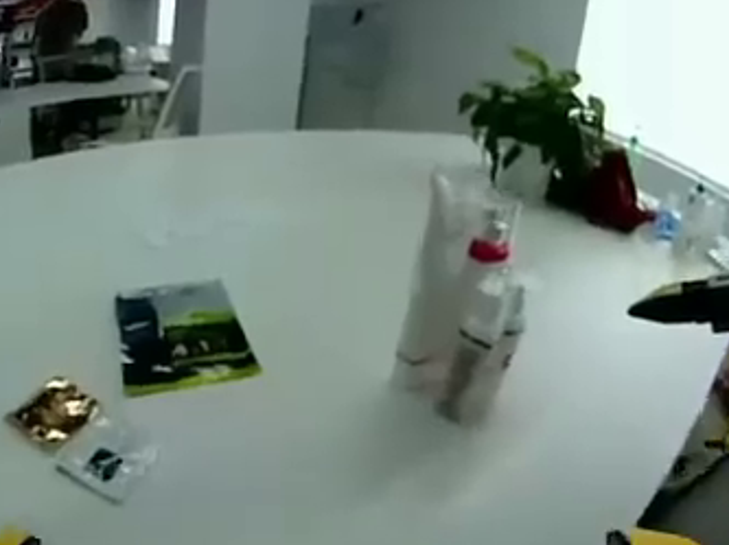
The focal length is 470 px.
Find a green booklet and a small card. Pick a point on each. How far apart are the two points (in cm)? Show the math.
Green booklet: pixel (184, 335), depth ≈ 42.2 cm
Small card: pixel (110, 460), depth ≈ 29.8 cm
Gap across the image ≈ 9.0 cm
Depth gap = 42.2 - 29.8 = 12.4 cm
Straight-line distance = sqrt(gap across the image^2 + depth gap^2) = sqrt(9.0^2 + 12.4^2) = 15.3 cm
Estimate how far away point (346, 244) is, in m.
0.637
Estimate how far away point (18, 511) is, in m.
0.246
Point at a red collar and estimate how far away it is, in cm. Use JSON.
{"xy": [489, 250], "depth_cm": 35.3}
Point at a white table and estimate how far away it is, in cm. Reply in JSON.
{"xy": [272, 198], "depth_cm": 75.2}
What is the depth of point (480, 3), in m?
2.276
